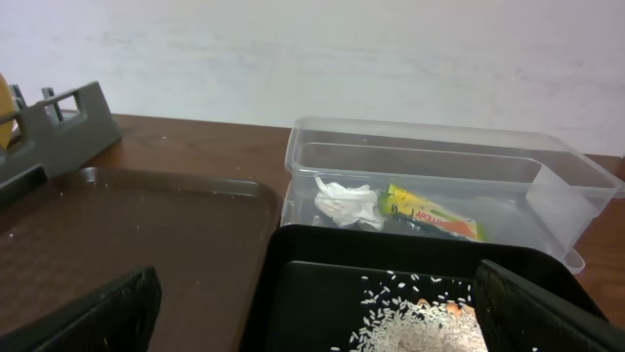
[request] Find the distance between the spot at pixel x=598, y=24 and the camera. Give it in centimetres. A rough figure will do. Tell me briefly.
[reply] From the viewpoint of this photo, the spot at pixel x=598, y=24 is 49cm away.
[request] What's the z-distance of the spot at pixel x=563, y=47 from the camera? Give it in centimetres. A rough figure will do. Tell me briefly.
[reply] The distance from the camera to the spot at pixel x=563, y=47 is 51cm.
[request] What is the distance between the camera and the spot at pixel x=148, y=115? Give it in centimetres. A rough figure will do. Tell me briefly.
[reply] The estimated depth of the spot at pixel x=148, y=115 from the camera is 63cm.
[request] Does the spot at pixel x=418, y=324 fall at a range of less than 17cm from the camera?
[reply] No.
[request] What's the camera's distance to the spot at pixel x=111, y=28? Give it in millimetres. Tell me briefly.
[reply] The spot at pixel x=111, y=28 sits 552mm from the camera.
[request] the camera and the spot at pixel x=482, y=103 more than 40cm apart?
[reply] Yes.
